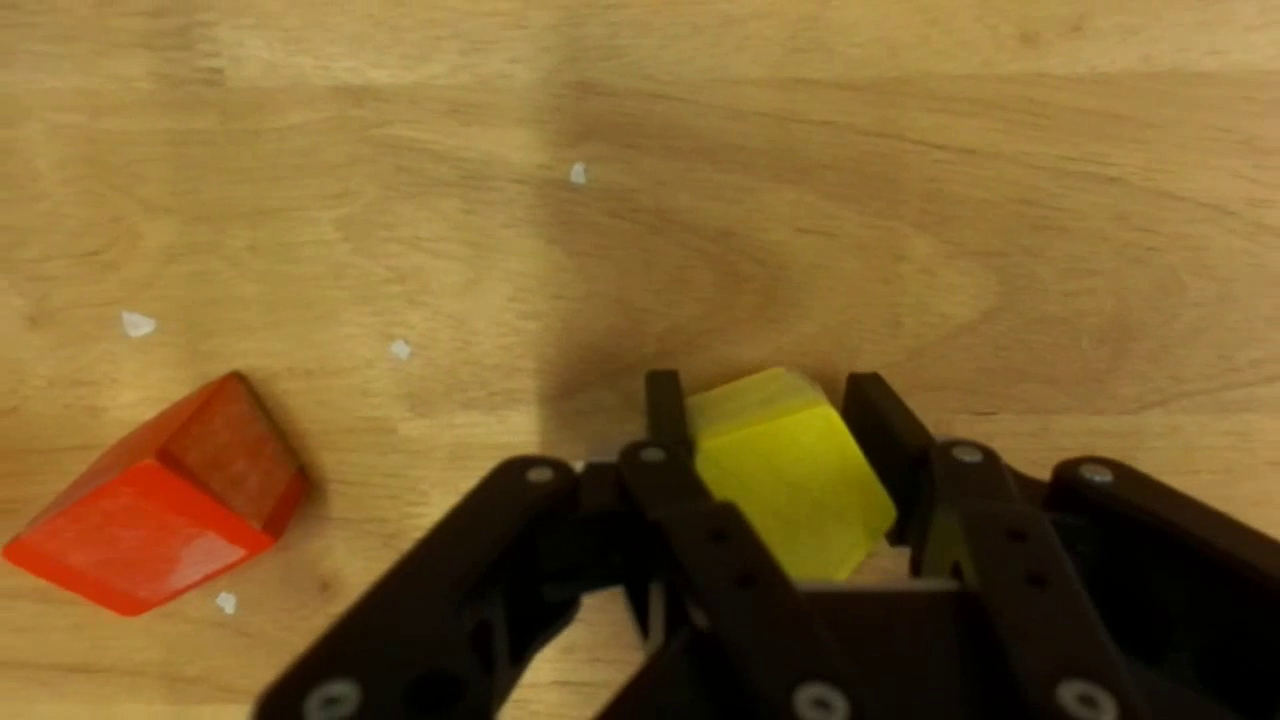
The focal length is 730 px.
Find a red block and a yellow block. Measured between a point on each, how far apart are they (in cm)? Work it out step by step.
Red block: at (151, 525), depth ~ 14.2 cm
Yellow block: at (795, 484), depth ~ 13.6 cm
Gap in the image plane ~ 12.3 cm
Depth gap = 14.2 - 13.6 = 0.6 cm
Straight-line distance = sqrt(gap in the image plane**2 + depth gap**2) = sqrt(12.3**2 + 0.6**2) = 12.3 cm
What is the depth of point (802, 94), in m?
0.16
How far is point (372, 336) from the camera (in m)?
0.17
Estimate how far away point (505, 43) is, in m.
0.16
